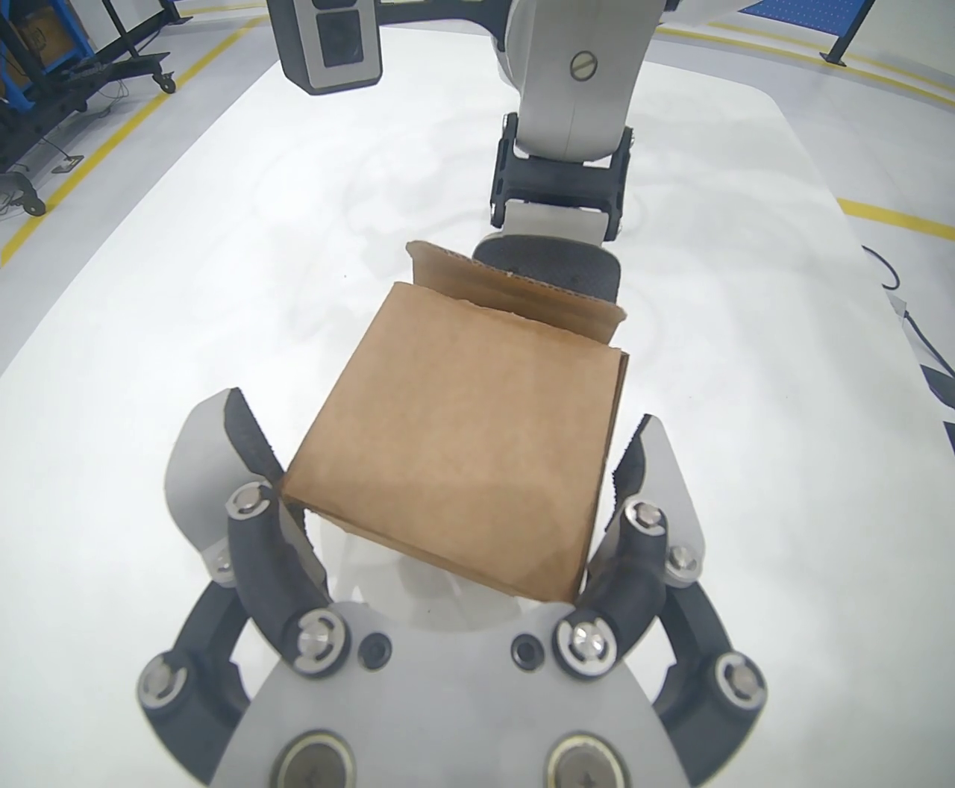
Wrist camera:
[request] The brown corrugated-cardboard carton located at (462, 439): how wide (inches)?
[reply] approx. 3.2 in
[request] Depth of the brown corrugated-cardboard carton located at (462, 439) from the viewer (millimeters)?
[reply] approx. 98 mm
